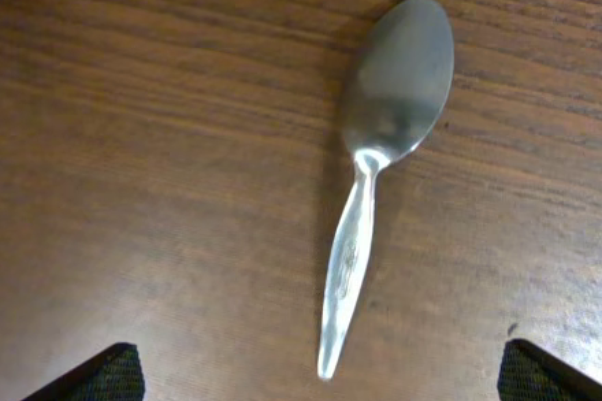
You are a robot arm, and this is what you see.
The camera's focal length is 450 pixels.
### What distance lies between the spoon and the tips of the gripper?
roughly 71 mm

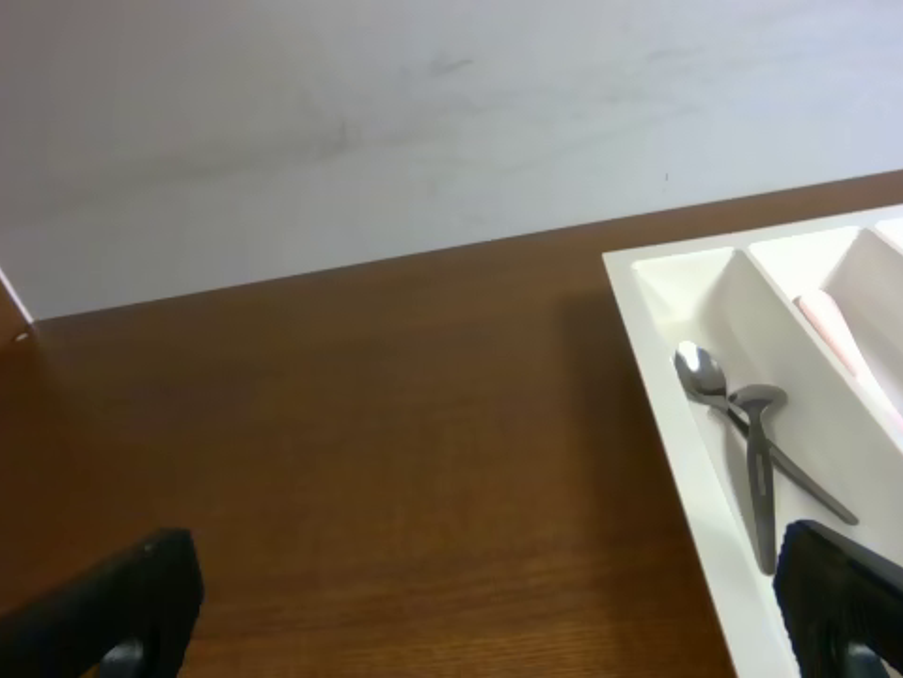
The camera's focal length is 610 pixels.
### What distance lies between the spoon at pixel <760, 396> and the tips of the gripper?
roughly 298 mm

